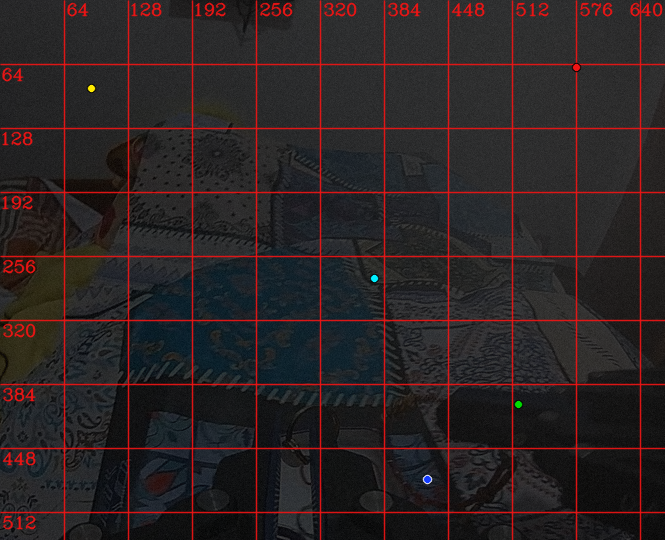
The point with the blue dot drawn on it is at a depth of 235 mm.
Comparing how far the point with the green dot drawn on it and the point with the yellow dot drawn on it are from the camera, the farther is the point with the yellow dot drawn on it.
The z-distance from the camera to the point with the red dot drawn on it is 1501 mm.
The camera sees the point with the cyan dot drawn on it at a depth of 495 mm.
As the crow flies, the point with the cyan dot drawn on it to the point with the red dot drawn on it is 1761 mm.
